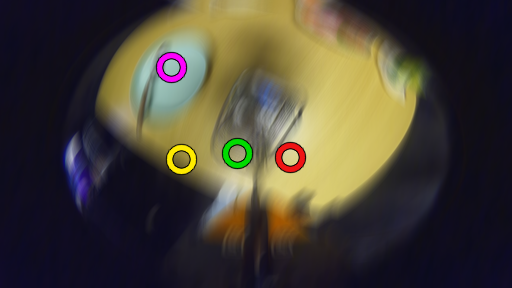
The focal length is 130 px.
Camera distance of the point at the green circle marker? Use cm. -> 25.9 centimetres
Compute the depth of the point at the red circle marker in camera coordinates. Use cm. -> 25.8 centimetres
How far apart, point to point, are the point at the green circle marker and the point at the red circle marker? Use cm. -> 10.6 centimetres
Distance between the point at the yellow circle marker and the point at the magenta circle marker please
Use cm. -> 23.8 centimetres
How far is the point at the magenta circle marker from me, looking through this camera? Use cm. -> 16.4 centimetres
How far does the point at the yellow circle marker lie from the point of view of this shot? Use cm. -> 26.4 centimetres
